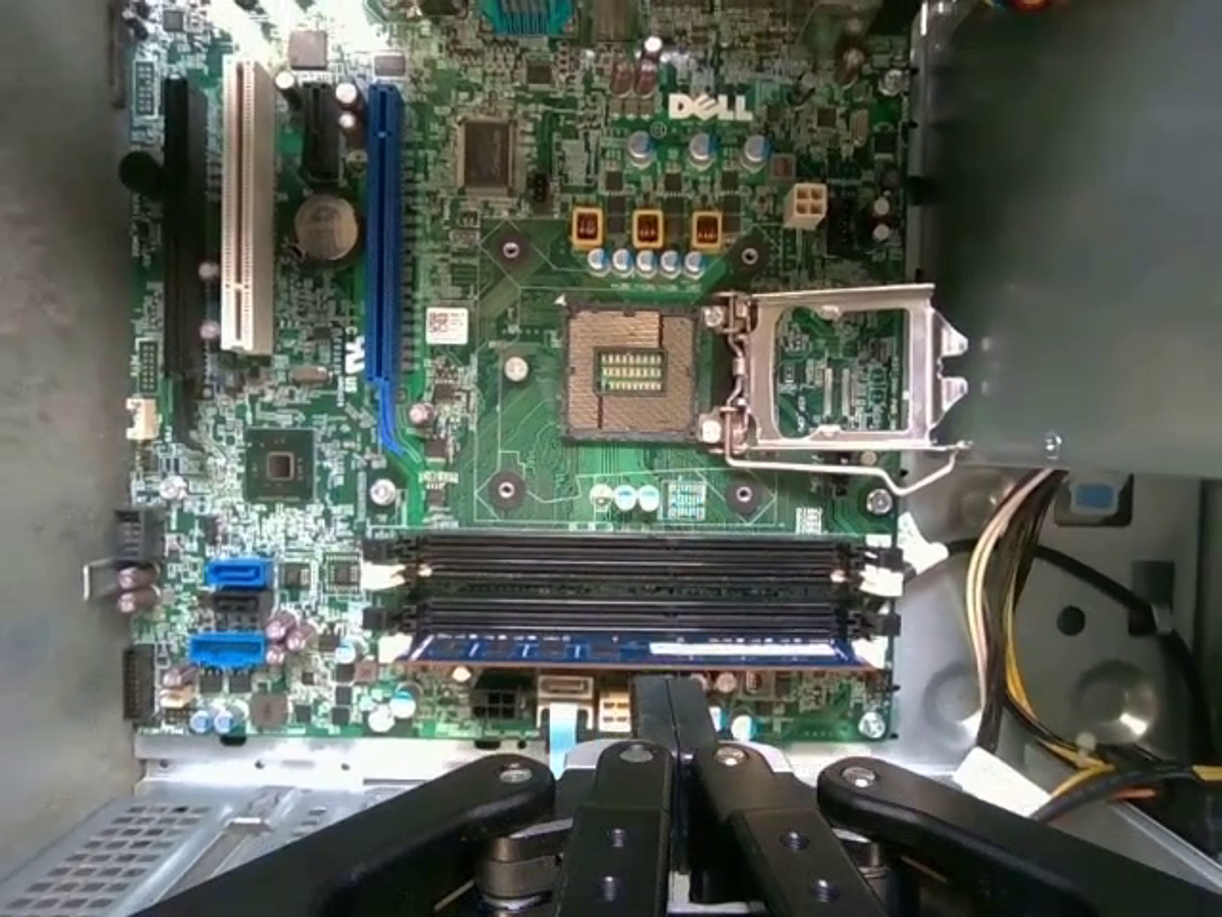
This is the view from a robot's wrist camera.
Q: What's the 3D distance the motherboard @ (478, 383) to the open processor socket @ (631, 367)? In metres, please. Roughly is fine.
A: About 0.05 metres
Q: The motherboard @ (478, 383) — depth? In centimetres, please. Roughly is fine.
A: About 24 centimetres
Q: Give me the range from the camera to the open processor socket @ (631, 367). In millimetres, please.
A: About 239 millimetres
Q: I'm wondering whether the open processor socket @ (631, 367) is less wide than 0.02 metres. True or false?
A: False
